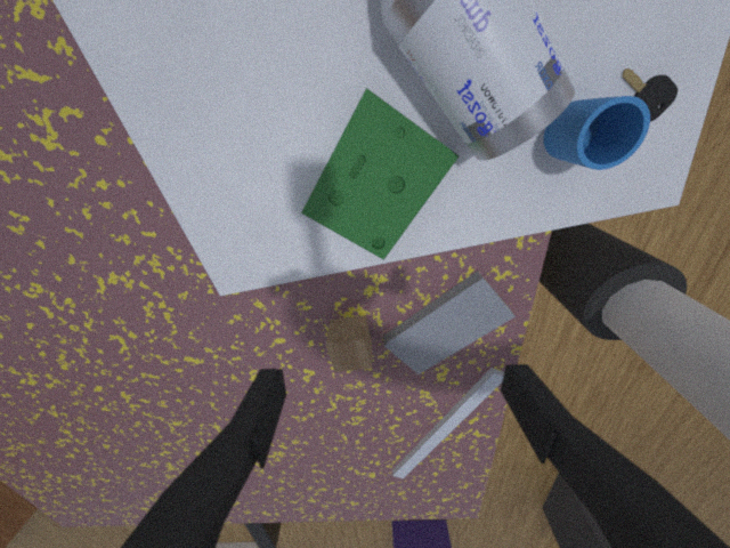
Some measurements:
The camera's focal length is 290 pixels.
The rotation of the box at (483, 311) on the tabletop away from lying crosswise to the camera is 43 degrees.
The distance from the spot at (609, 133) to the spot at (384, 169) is 16.1 cm.
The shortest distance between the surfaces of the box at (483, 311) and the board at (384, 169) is 7.4 cm.
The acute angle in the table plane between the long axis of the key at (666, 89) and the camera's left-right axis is 32 degrees.
